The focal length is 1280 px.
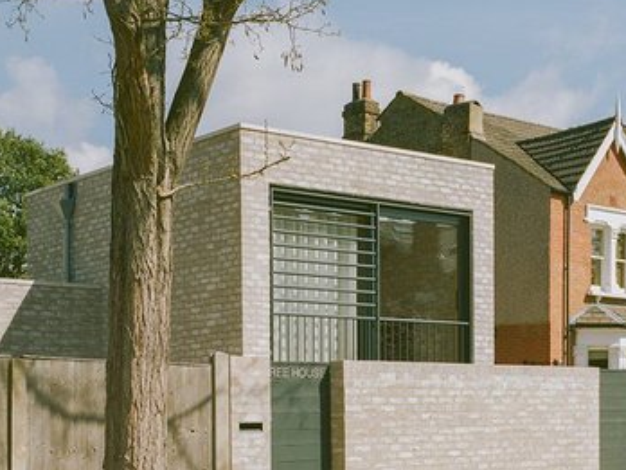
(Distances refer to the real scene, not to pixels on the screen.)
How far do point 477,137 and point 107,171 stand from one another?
11.9m

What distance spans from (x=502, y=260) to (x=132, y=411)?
20.0 meters

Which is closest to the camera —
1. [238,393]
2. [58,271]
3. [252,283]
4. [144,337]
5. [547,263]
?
[144,337]

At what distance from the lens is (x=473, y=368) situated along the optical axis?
15739 millimetres

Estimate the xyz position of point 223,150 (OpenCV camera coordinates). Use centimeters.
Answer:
(-122, -117, 1771)

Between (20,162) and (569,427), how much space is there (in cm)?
3684

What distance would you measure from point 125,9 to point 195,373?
4.56 meters

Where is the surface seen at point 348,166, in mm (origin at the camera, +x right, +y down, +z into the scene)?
(506, -981, 18302)

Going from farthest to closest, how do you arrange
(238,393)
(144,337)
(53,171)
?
1. (53,171)
2. (238,393)
3. (144,337)

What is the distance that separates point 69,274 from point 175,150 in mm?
11244

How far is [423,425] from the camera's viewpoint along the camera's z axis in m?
15.1

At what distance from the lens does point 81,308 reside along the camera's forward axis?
2021 centimetres

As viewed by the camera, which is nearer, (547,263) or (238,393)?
(238,393)

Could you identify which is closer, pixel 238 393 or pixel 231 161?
pixel 238 393

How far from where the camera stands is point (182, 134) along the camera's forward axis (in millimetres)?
10828

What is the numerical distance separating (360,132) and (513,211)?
5401mm

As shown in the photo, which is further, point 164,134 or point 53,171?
point 53,171

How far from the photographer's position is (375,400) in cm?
1471

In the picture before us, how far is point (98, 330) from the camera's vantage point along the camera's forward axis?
66.1 ft

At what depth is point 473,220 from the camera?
65.0ft

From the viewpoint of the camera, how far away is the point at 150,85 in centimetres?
1036

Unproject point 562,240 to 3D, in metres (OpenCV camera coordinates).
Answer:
(5.67, 0.12, 28.81)

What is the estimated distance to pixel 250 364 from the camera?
1382 cm
